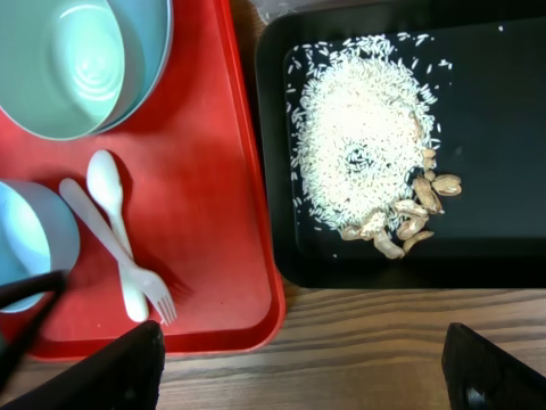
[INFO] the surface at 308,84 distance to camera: 274 mm
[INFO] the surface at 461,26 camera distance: 240 mm
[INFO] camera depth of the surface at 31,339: 238 mm
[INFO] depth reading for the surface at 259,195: 287 mm
